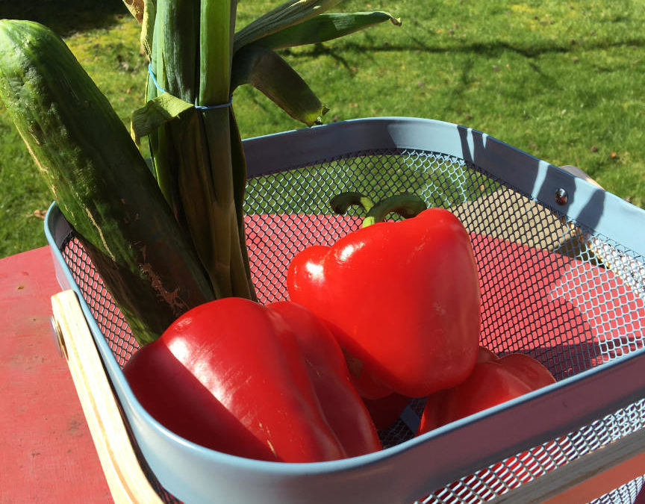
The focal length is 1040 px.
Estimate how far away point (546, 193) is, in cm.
49.5
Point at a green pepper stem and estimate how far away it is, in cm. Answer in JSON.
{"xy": [396, 207], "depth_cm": 51.0}
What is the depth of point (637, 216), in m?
0.449
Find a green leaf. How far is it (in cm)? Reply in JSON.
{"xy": [325, 29], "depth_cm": 48.4}
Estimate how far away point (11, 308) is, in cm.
60.0
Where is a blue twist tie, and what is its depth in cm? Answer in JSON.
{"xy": [195, 106], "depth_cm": 44.6}
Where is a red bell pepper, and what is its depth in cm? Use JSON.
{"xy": [253, 384], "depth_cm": 38.8}
